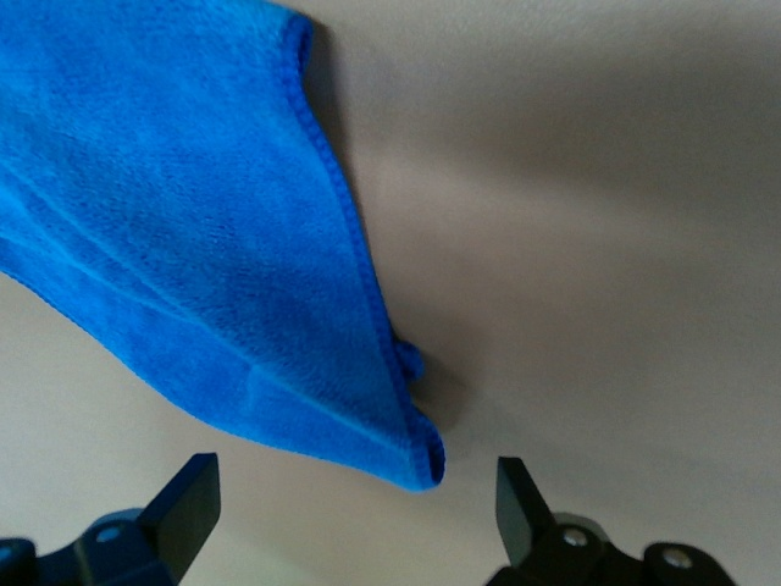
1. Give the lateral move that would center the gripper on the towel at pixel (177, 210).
For the towel at pixel (177, 210): 69 mm to the left.
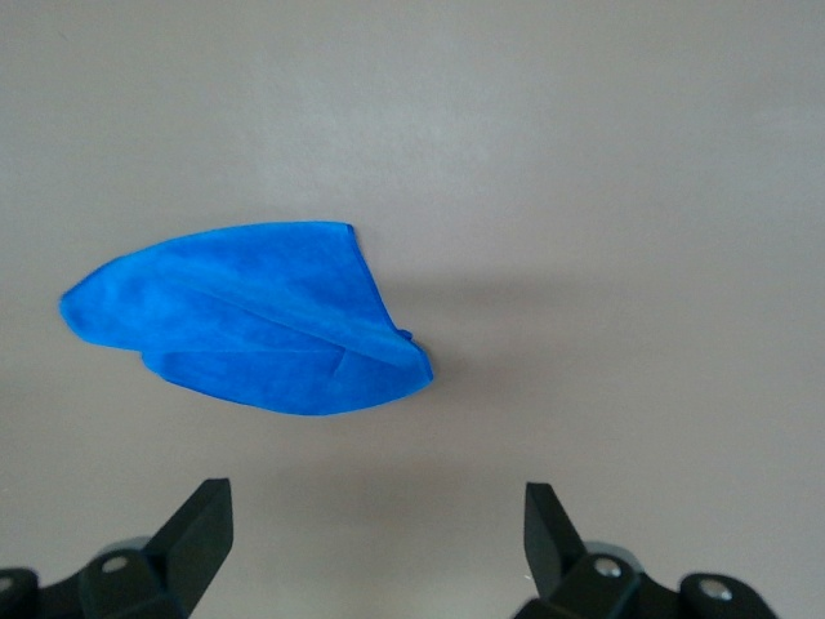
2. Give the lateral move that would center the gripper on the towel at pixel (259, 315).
For the towel at pixel (259, 315): 131 mm to the left.
